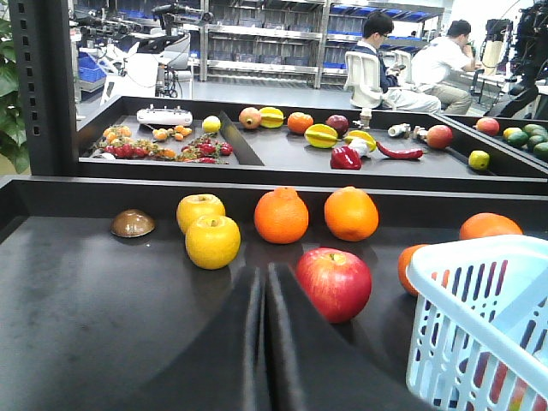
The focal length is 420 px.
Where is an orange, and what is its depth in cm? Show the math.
Location: (280, 210)
Endpoints: (281, 187), (281, 243)
Span in pixels = 243 - 187 = 56 px
True span ≈ 9.6 cm
Depth = focal length * true span / span in pixels = 420 * 9.6 / 56 = 72.0 cm
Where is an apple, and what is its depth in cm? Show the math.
Location: (334, 277)
Endpoints: (316, 248), (358, 313)
Span in pixels = sqrt((358 - 316)^2 + (313 - 248)^2) = 77 px
True span ≈ 9.4 cm
Depth = focal length * true span / span in pixels = 420 * 9.4 / 77 = 51.3 cm
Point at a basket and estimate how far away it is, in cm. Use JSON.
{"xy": [478, 348], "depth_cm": 34.0}
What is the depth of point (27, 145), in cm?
75.8
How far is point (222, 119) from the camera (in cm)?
145.8
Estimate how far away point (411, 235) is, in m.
0.815
